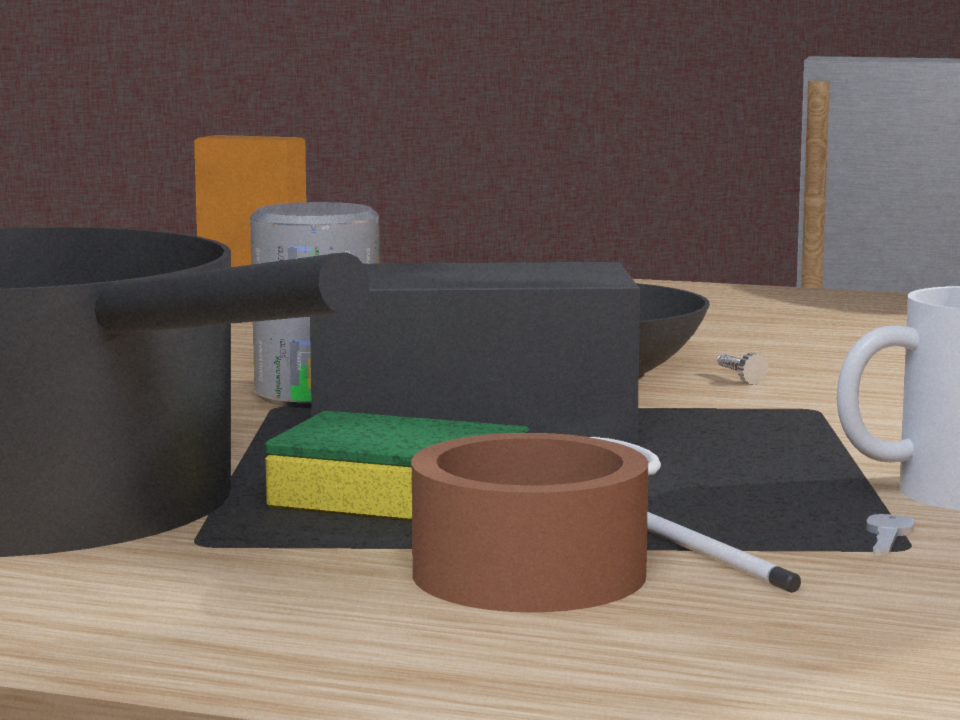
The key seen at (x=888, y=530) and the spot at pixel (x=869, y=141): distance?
162.7 cm
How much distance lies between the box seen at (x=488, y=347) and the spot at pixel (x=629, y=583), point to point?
25.3 cm
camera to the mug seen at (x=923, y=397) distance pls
87.2 cm
